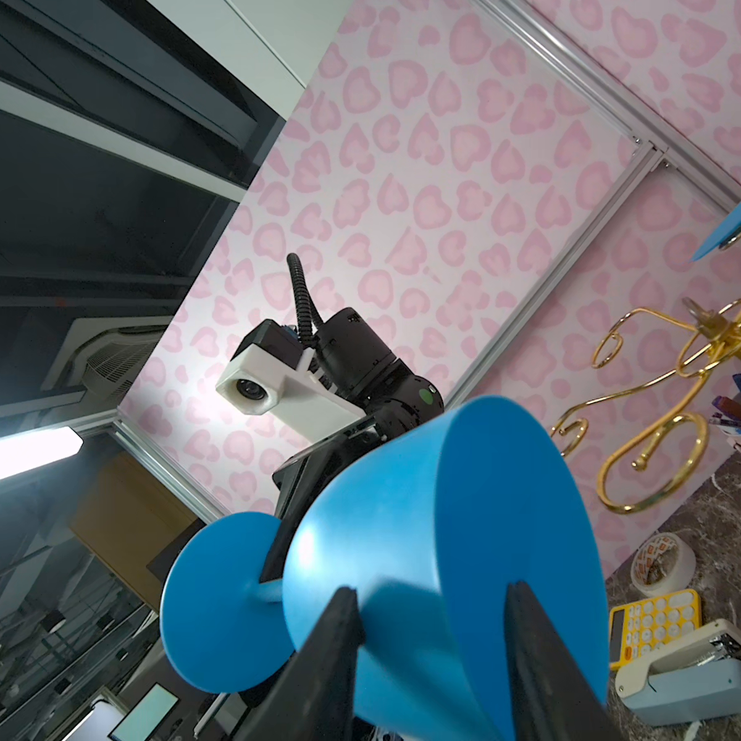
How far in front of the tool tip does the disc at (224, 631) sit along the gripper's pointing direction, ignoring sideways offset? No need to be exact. About 2 inches.
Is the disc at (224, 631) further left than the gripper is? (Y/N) Y.
